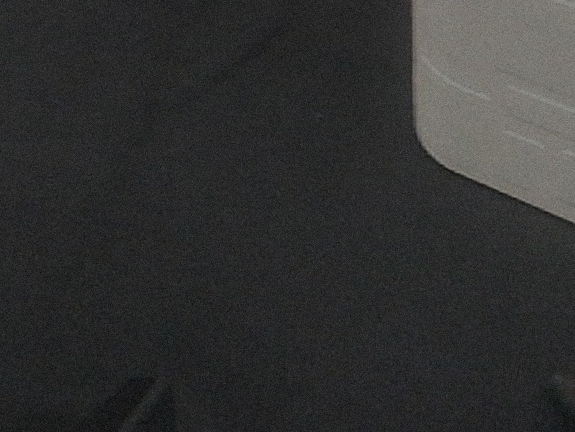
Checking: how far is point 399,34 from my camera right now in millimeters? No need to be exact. Point 399,34 sits about 457 mm away.
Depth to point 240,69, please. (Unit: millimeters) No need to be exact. Maybe 449 mm.
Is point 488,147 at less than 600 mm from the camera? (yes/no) Yes.
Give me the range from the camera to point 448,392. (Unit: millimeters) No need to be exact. Maybe 350 mm.
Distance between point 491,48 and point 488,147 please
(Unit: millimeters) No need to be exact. 64 mm or so.
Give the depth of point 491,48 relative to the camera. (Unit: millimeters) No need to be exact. I'd say 309 mm.
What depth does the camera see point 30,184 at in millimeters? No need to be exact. Roughly 417 mm from the viewpoint.
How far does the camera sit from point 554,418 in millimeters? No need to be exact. 106 mm from the camera.
